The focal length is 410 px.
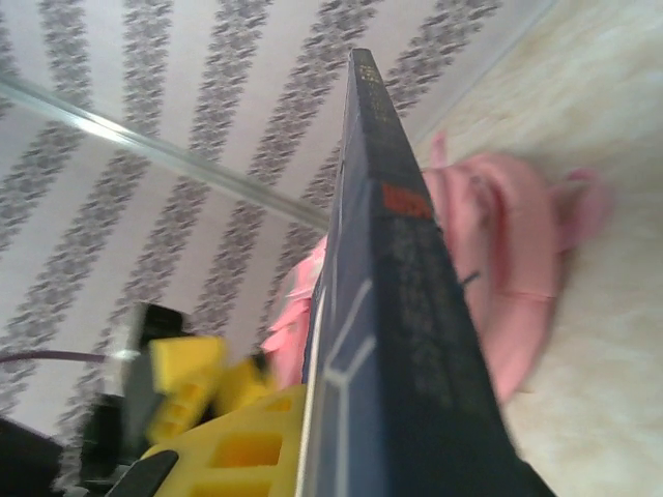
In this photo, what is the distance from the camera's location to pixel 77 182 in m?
0.794

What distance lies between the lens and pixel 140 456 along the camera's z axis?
207 mm

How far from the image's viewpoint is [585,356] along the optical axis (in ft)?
0.901

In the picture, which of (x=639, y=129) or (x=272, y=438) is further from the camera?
(x=639, y=129)

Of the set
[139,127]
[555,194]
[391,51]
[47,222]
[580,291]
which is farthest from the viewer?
[139,127]

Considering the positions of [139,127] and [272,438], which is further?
[139,127]

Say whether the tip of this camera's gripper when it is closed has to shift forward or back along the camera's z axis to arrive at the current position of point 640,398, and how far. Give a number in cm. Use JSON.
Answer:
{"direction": "forward", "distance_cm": 14.1}

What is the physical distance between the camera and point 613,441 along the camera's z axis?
239 mm

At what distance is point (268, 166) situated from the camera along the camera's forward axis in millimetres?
878

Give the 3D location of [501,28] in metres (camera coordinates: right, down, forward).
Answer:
(0.226, -0.298, 0.536)

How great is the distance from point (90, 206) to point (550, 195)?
79.2 cm

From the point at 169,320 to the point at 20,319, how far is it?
0.539m

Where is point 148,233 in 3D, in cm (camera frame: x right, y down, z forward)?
(-36.9, -3.9, 81.8)

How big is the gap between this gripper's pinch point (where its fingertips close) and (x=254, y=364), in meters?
0.174

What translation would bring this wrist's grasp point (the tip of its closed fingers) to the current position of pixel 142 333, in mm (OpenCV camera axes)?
(-137, 23, 199)

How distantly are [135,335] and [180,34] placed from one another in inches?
21.53

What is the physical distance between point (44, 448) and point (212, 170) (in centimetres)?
71.5

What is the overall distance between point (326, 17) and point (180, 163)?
46.9 cm

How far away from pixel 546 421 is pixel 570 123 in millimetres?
263

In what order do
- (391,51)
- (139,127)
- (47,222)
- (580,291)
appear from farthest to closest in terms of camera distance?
(139,127) → (47,222) → (391,51) → (580,291)

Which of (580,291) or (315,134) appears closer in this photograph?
(580,291)

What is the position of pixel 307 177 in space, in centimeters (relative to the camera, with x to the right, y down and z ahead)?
(-5.3, -16.4, 88.7)

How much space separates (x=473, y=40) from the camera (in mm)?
559

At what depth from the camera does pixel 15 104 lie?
79.7 cm

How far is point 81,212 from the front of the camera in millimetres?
776

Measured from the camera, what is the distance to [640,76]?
1.047 feet

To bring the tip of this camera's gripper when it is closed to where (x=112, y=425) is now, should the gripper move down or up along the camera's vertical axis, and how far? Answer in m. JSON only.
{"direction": "down", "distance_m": 0.065}
